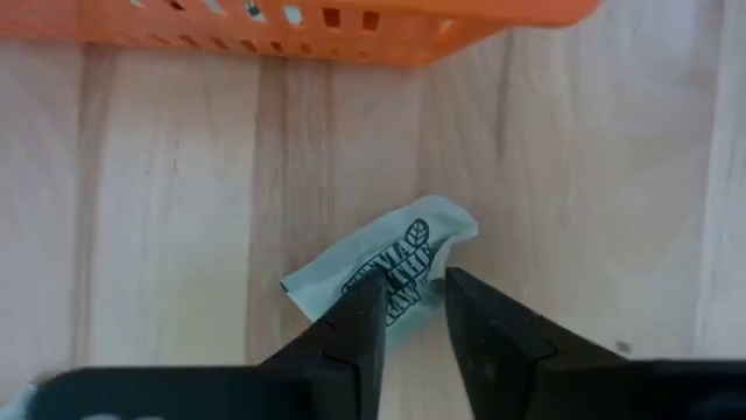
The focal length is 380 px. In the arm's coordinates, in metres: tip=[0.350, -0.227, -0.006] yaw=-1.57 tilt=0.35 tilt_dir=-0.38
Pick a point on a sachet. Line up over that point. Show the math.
Sachet: at (408, 289)
Spot straight below the gripper: (411, 279)
Offset right in the picture: about -0.001 m
Offset up in the picture: about -0.003 m
Picture right, in the arm's axes = (cos(yaw), sin(yaw)) = (cos(-1.57), sin(-1.57)) = (0.001, -1.000)
Picture up, in the arm's axes = (-sin(yaw), cos(yaw)) = (1.000, 0.001)
Move = offset right * picture right + offset up * picture up = -0.001 * (0.001, -1.000) + (-0.003) * (1.000, 0.001) = (-0.003, 0.001) m
New position = tip + move = (0.350, -0.227) + (-0.003, 0.001) = (0.347, -0.226) m
Distance to move = sqrt((-0.003)^2 + 0.001^2) = 0.003 m
Already lined up (within 0.02 m)? 0.003 < 0.02, so yes
